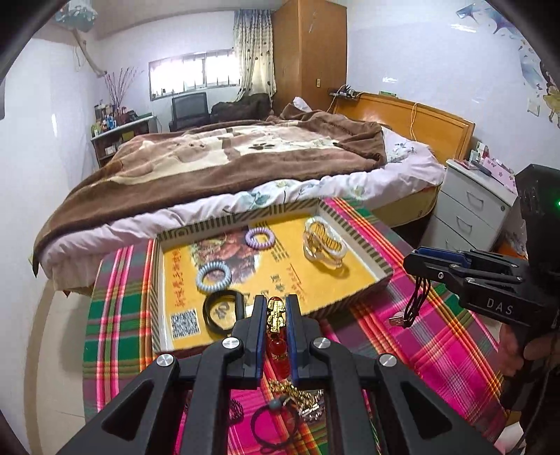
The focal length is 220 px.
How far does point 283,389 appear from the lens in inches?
7.45

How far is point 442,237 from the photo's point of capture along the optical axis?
875 millimetres

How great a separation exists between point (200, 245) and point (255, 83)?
263.8 cm

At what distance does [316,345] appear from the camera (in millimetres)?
74

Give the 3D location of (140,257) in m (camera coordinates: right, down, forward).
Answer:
(-0.255, 0.023, 0.343)

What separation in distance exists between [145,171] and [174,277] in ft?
2.169

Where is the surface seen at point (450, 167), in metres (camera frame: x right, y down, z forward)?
(0.814, -0.363, 0.718)

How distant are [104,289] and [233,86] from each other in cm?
274.0

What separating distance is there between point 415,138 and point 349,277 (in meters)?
1.457

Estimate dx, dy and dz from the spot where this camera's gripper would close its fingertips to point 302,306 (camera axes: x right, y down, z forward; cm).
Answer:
(3.2, 4.6, 14.1)

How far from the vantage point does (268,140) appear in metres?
1.143

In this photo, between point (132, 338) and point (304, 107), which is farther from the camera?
point (304, 107)

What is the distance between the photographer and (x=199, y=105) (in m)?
2.022

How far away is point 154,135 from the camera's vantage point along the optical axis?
53.70 inches

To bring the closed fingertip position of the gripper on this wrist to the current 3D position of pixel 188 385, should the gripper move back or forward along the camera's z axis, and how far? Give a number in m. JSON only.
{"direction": "back", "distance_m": 0.071}

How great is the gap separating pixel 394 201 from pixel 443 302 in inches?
25.36

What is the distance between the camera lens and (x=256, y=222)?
408mm

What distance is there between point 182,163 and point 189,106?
5.969ft

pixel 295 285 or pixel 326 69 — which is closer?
pixel 295 285

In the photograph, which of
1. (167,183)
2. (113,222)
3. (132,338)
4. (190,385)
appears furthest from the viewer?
(167,183)

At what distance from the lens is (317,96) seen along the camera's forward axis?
5.718ft

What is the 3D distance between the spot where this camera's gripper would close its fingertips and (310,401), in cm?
13.6

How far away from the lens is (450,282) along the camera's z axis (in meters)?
0.119

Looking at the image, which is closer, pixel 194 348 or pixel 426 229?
pixel 194 348

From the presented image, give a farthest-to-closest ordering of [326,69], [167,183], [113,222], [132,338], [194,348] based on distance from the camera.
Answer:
[326,69] > [167,183] > [113,222] > [132,338] > [194,348]

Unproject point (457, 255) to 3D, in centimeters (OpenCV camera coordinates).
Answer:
(16.3, 1.0, 14.4)

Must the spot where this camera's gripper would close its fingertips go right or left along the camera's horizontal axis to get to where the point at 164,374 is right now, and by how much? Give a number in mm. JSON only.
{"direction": "left", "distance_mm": 37}
